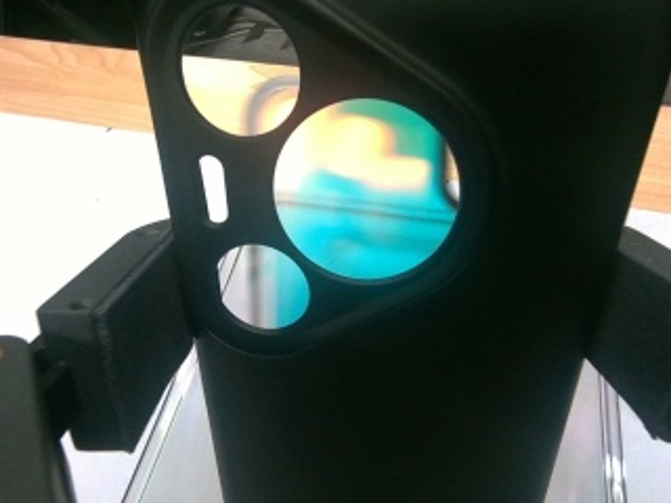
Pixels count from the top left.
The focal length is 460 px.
Which of the point at 66,200 and the point at 204,439 is at the front, depth-wise? Reply in plain English. I'd say the point at 204,439.
Does the point at 145,219 lie farther from the camera than the point at 95,78? Answer yes or no. no
Who's closer to the camera, the point at 623,432 or the point at 59,267? Reply in plain English. The point at 623,432 is closer.
